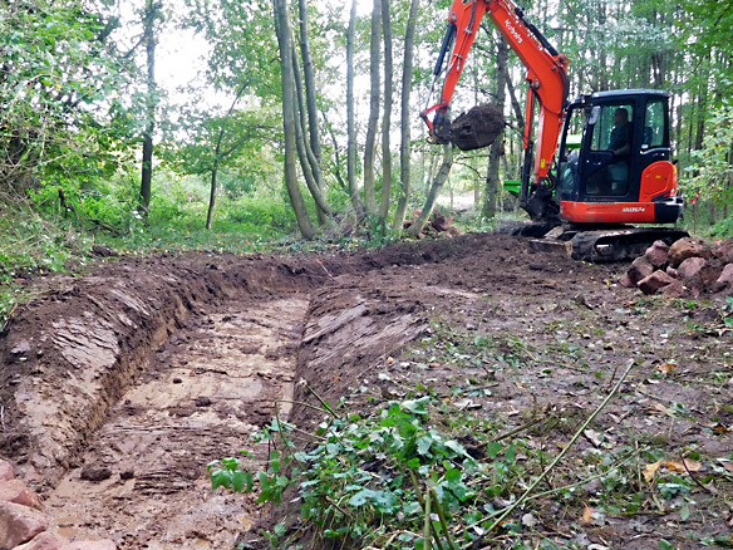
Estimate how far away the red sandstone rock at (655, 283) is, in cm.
634.0
